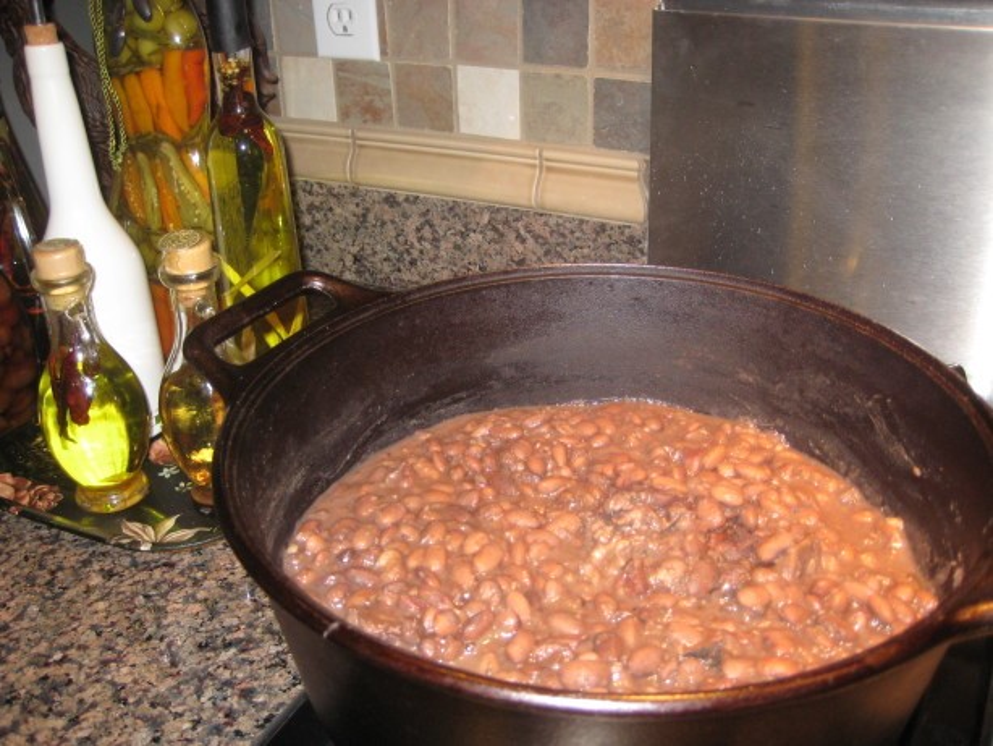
wondering how long the glass oil bottle at (178, 376) is
[mm] Digits only.
=> 172
Next: overall length of the oil bottle with herbs at (88, 387). [mm] Digits only.
=> 169
Is the oil bottle with herbs at (88, 387)'s width under 90 mm? Yes or no?
=> yes
How long is the tall slim bottle at (89, 212) in actual size (mm)? Digits only.
=> 250
Between the oil bottle with herbs at (88, 387) and the glass oil bottle at (178, 376), what's the distance (mm)? Digits only.
=> 55
